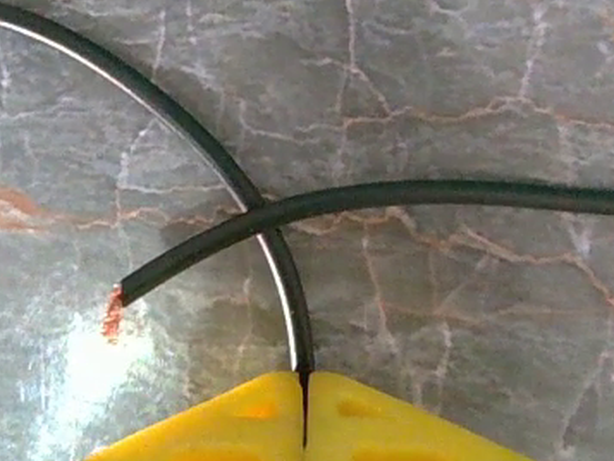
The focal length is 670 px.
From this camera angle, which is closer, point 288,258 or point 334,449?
point 334,449

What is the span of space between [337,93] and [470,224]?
25 mm

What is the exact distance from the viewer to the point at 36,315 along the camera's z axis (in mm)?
98

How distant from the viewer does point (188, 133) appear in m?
0.090

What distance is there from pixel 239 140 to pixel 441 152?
0.027 metres

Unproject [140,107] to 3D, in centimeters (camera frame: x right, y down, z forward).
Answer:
(-2.3, -1.7, 9.0)

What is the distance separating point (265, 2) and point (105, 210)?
0.036 m

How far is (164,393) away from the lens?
101mm

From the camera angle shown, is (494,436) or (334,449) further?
(494,436)

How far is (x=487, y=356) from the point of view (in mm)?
97

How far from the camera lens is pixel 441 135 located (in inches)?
3.50

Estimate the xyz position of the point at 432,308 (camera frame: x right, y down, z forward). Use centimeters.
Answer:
(1.7, 1.1, 9.5)

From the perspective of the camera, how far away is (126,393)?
0.101 m

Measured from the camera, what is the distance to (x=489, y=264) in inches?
3.67

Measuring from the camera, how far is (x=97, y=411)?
0.102m

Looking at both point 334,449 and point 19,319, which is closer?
point 334,449

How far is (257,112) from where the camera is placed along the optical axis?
8.9cm

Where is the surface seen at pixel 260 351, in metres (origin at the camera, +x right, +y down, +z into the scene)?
(-0.007, 0.017, 0.098)
